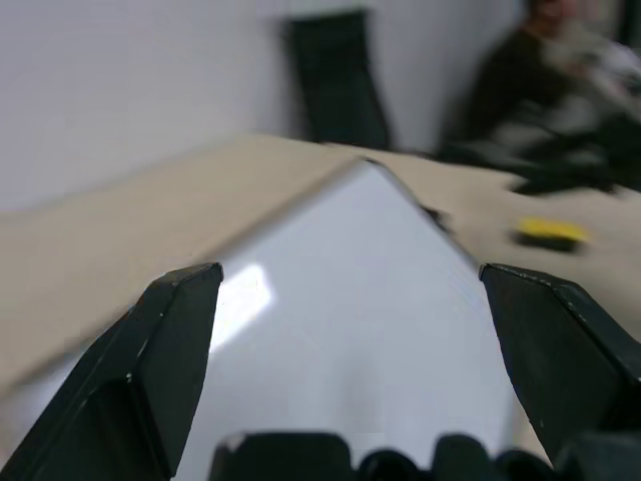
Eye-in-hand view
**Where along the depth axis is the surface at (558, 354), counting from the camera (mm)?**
72 millimetres

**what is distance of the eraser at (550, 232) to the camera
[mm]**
422 millimetres

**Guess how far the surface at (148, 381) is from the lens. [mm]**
62 millimetres

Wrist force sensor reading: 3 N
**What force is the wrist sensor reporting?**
3 N

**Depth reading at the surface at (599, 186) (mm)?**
283 millimetres

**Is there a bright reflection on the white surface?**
Yes, there is.

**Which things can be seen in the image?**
White board, yellow and black object, dark chair, person, gripper fingers

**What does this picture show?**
A blurry view between two dark gripper fingers shows a glossy white board on a beige surface, with a yellow and black object, a dark chair and a person in the background.

